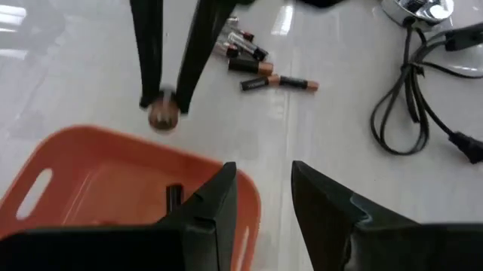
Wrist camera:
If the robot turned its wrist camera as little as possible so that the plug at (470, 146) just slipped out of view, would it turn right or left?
left
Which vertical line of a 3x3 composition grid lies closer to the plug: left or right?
right
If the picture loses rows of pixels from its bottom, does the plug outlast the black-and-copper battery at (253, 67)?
no
